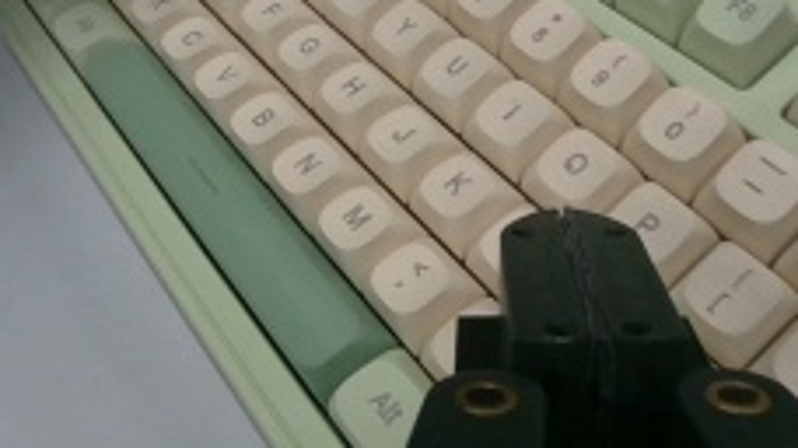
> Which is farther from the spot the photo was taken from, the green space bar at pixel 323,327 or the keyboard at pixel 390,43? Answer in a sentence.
Depth comparison of the green space bar at pixel 323,327 and the keyboard at pixel 390,43: the farther is the keyboard.
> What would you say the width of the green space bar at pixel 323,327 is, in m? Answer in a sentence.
The width across the green space bar at pixel 323,327 works out to 0.017 m.
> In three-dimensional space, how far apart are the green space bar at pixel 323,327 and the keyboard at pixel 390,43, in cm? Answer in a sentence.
The green space bar at pixel 323,327 and the keyboard at pixel 390,43 are 6.9 cm apart.
